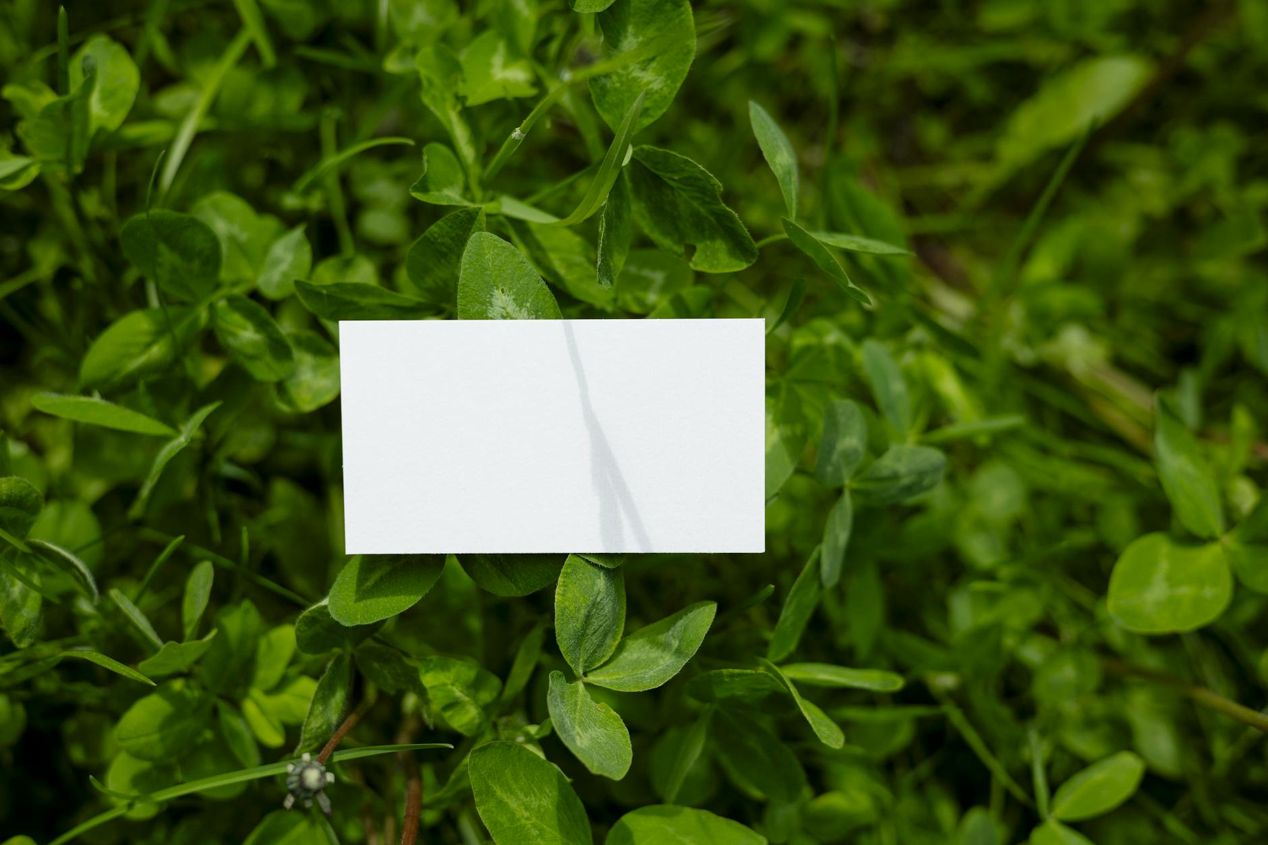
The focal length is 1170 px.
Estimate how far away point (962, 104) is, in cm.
42.9
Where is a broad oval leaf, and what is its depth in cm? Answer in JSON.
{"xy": [678, 827], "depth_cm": 24.4}
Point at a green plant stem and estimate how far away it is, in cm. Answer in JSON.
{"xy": [202, 106], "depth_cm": 29.7}
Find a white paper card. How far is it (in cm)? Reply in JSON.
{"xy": [552, 434], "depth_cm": 24.6}
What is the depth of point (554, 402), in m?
0.246
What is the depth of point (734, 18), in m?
0.353
